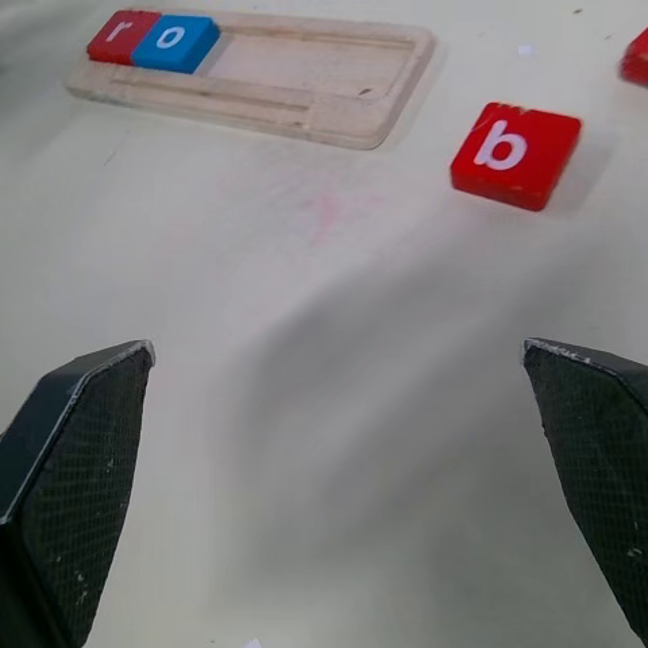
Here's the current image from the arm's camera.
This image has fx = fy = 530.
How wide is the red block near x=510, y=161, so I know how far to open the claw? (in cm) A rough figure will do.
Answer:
3 centimetres
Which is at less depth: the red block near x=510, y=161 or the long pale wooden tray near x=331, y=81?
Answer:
the red block
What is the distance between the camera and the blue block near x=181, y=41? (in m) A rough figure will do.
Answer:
0.23 metres
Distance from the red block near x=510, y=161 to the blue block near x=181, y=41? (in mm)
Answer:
154 millimetres
